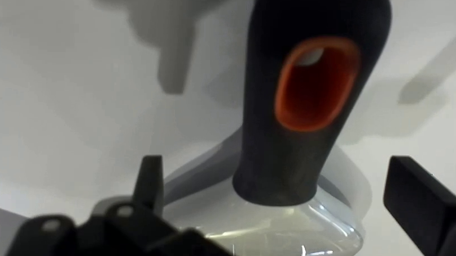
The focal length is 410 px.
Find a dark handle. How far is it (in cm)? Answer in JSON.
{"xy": [320, 10], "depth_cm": 10.4}
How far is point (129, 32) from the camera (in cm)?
13.9
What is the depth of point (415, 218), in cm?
13.8
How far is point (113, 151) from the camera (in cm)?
21.3
